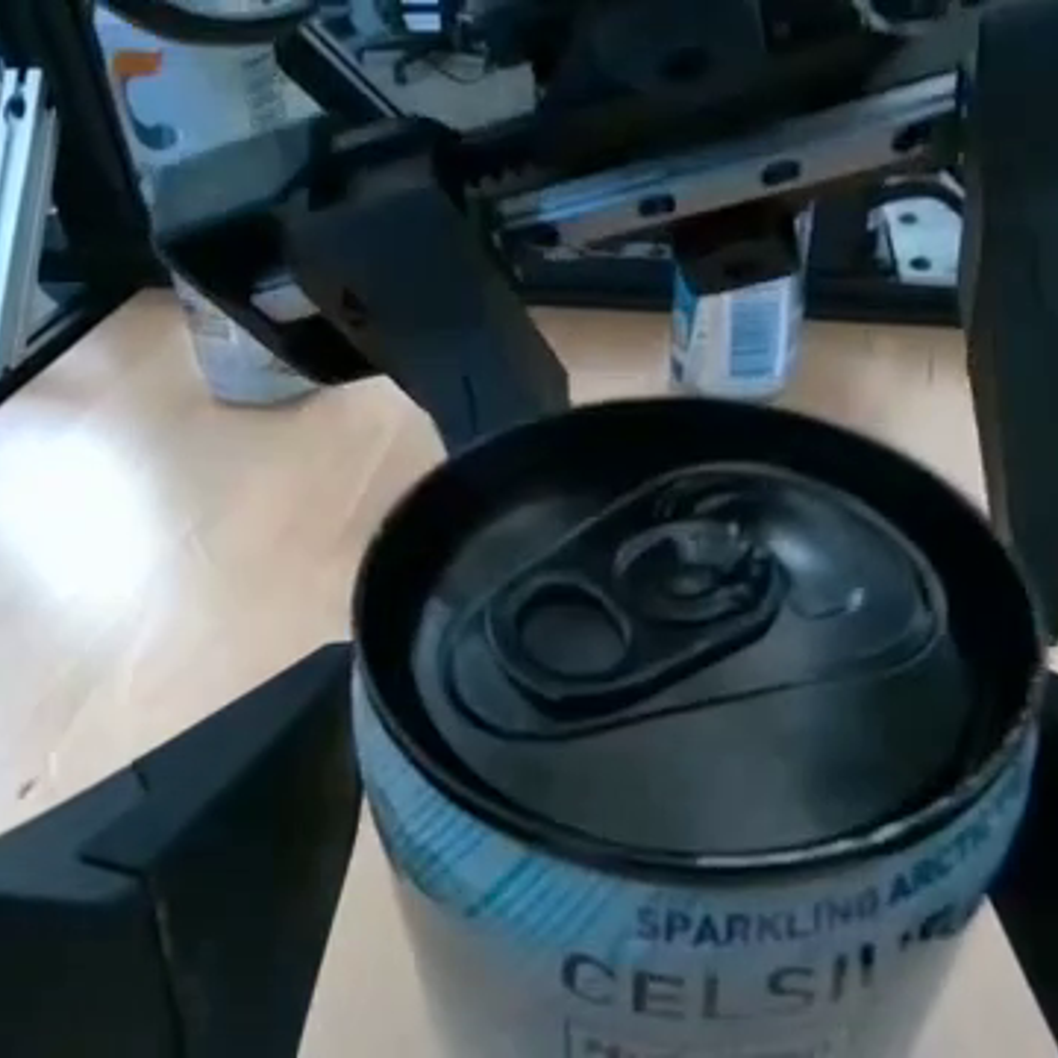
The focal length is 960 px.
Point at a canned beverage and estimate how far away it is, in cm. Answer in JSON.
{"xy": [736, 351], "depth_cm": 37.0}
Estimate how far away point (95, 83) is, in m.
0.446
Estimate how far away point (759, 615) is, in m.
0.084
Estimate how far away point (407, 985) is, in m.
0.208
